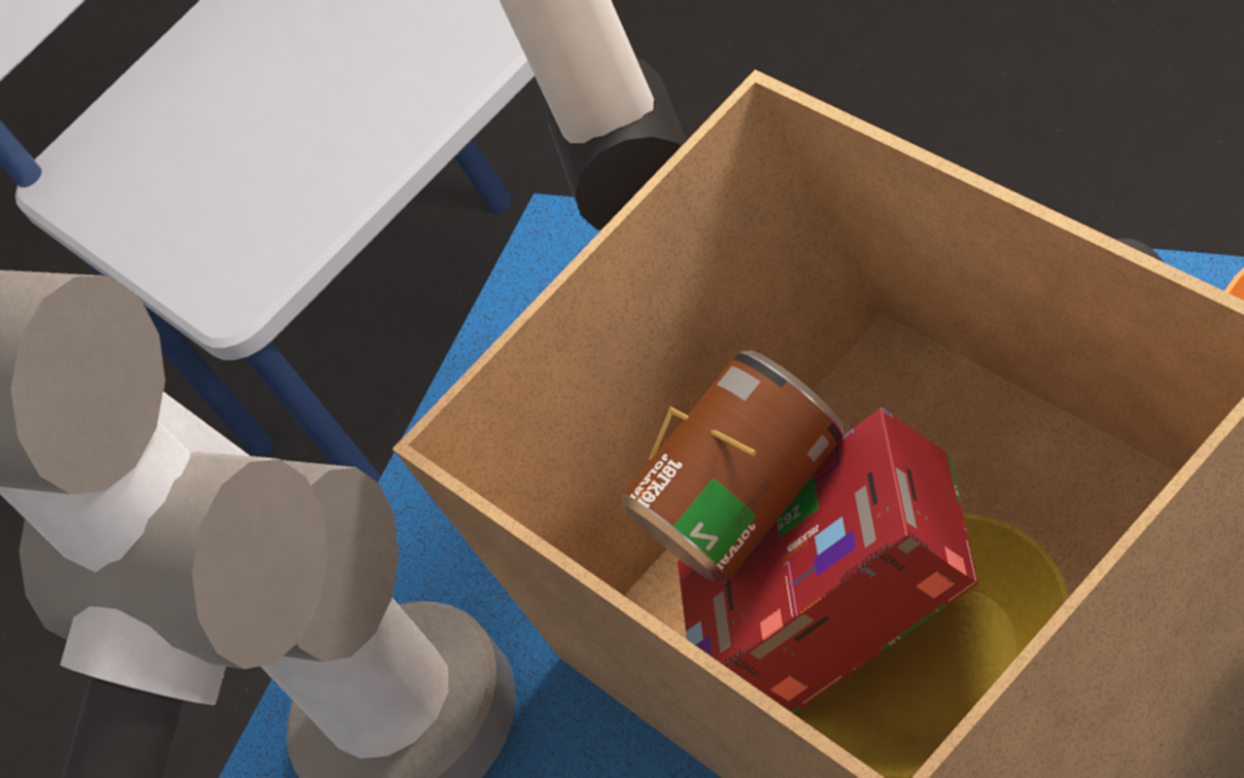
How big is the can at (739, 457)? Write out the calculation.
Real span ≈ 11.5 cm
Endpoints: (666, 548), (801, 381)
Span in pixels = √((801 − 666)² + (548 − 381)²) = 215 px
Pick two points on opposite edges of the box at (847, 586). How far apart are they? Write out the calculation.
Real span ≈ 9.5 cm
Endpoints: (787, 507), (891, 644)
Span in pixels = √((891 − 787)² + (644 − 507)²) = 172 px
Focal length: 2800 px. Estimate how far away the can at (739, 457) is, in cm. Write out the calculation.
Distance from the camera = focal length × real span / span in pixels = 2800 × 11.5 / 215 = 149.8 cm
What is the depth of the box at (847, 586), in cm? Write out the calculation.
Distance from the camera = focal length × real span / span in pixels = 2800 × 9.5 / 172 = 154.7 cm
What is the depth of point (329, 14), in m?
2.672
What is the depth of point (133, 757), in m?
1.416
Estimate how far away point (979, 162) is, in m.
2.854
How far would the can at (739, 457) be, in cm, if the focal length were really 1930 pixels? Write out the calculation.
Distance from the camera = focal length × real span / span in pixels = 1930 × 11.5 / 215 = 103.2 cm
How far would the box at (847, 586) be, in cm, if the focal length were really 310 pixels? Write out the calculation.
Distance from the camera = focal length × real span / span in pixels = 310 × 9.5 / 172 = 17.1 cm
